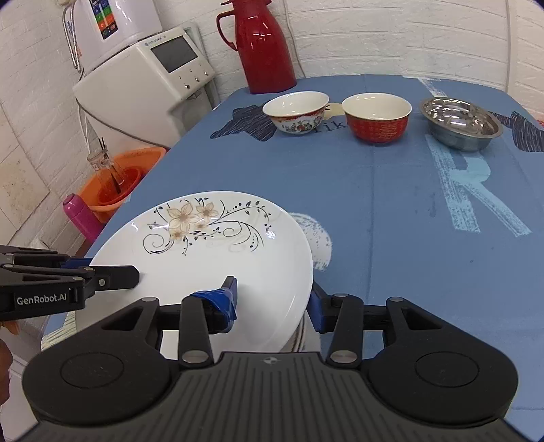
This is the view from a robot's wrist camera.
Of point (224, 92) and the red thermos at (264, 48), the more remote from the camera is point (224, 92).
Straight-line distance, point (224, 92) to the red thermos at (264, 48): 28.1cm.
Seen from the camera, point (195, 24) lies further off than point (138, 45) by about 13.1cm.
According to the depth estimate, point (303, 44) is 60.4cm from the camera.
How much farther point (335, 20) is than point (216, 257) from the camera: 33.0cm.
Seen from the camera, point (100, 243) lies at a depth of 35.0cm.
